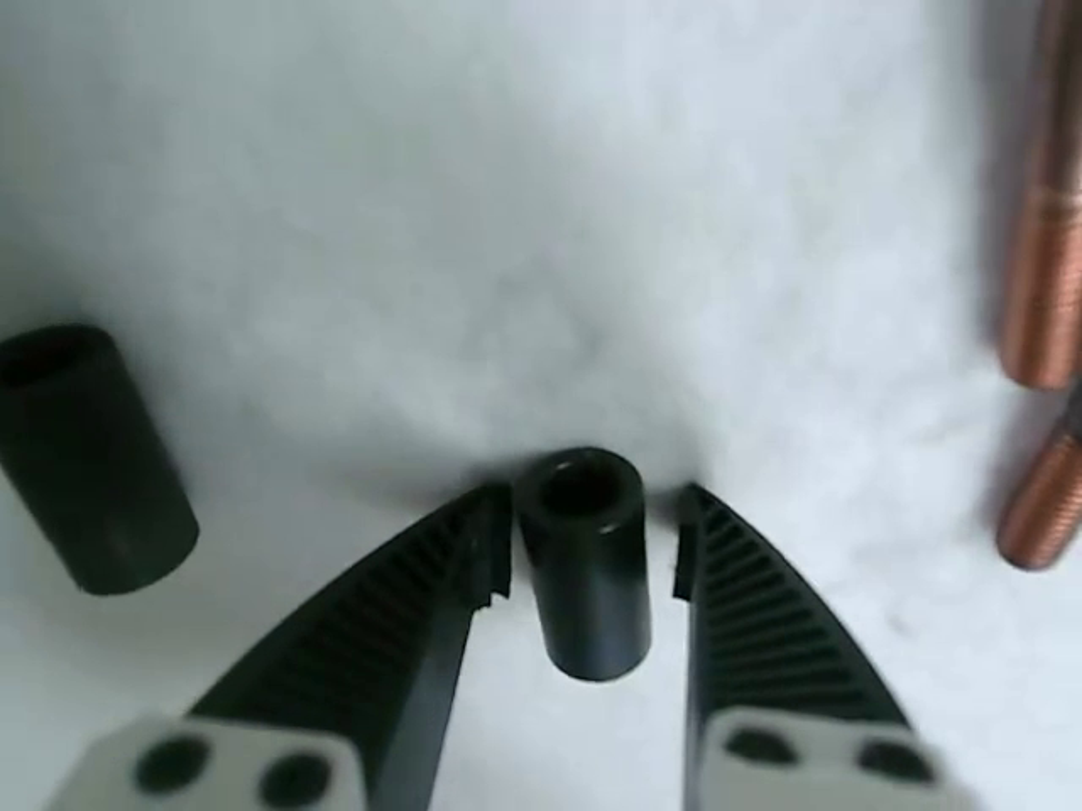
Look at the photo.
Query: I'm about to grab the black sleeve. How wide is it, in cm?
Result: about 1.8 cm
